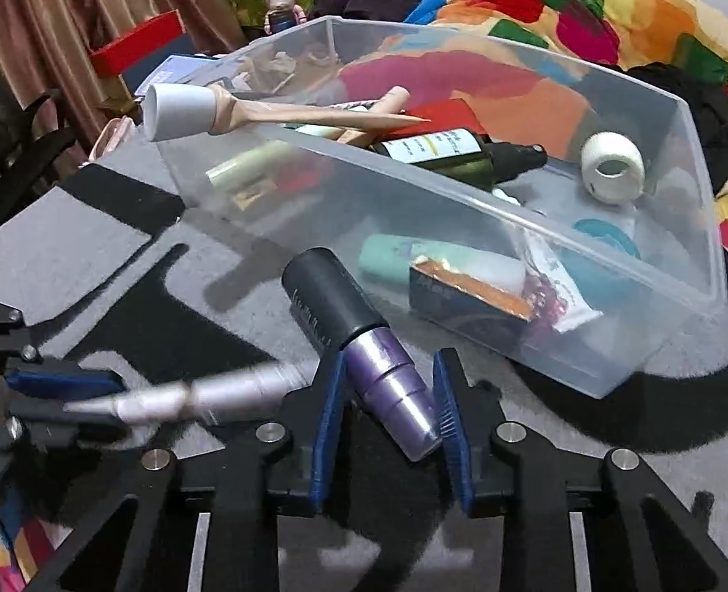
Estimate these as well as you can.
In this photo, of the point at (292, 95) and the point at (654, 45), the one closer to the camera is the point at (292, 95).
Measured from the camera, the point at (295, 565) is 10.2 centimetres away.
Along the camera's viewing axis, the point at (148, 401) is 12.9 centimetres out.
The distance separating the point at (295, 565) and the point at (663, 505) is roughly 10.8 centimetres.
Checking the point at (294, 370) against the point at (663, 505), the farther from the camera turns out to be the point at (294, 370).
